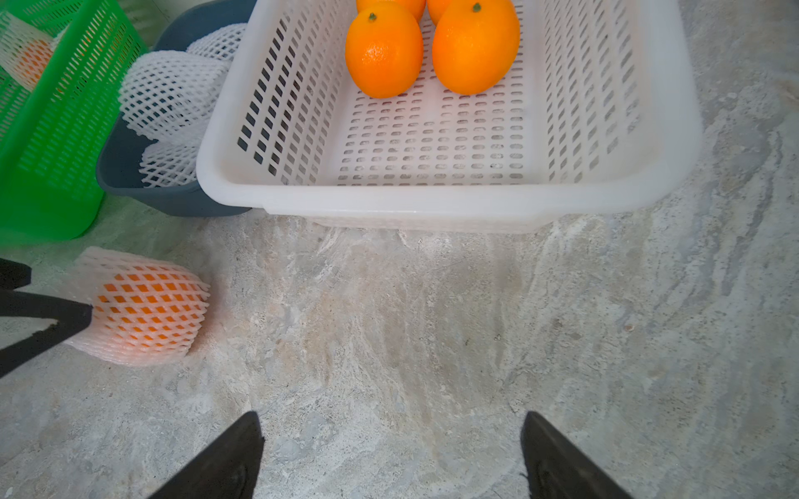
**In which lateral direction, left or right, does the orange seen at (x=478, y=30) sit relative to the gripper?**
Right.

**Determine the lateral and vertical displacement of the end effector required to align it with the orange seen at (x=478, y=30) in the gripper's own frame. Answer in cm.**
Right 7.3 cm, up 14.6 cm.

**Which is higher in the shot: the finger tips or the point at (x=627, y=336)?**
The point at (x=627, y=336).

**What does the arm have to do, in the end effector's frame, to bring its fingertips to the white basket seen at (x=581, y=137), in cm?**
Right 12.8 cm, up 7.5 cm, forward 14.1 cm.

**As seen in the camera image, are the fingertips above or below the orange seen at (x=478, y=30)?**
Below.

